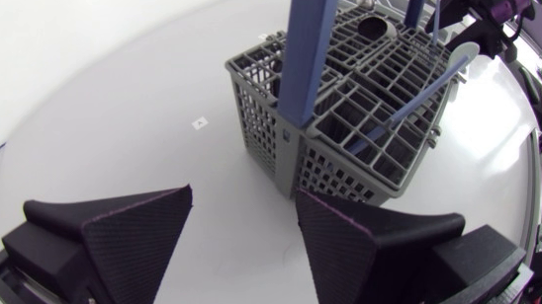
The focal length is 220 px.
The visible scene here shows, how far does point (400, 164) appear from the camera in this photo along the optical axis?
0.11m

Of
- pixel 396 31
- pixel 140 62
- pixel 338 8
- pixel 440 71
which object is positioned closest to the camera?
pixel 440 71

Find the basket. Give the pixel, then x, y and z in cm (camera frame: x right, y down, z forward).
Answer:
(344,121), at (4.2, -1.7, 12.2)

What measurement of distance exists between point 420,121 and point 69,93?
597 mm

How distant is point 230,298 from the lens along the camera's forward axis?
0.17 m

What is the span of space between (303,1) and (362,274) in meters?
0.09

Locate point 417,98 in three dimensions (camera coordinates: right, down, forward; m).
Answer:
(0.086, -0.029, 0.108)

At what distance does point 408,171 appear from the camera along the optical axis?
10.4 centimetres

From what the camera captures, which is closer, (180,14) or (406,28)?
(406,28)

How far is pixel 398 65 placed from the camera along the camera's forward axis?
0.15 meters

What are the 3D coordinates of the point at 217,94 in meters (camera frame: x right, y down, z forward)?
(-0.077, -0.083, 0.308)

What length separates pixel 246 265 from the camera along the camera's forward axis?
7.42 inches

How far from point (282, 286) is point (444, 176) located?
0.24m

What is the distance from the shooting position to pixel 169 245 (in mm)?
86

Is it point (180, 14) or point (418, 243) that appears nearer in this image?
point (418, 243)

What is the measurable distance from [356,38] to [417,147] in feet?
0.39

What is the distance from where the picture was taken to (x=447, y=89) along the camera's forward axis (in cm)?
14.2

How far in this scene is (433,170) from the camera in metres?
0.23
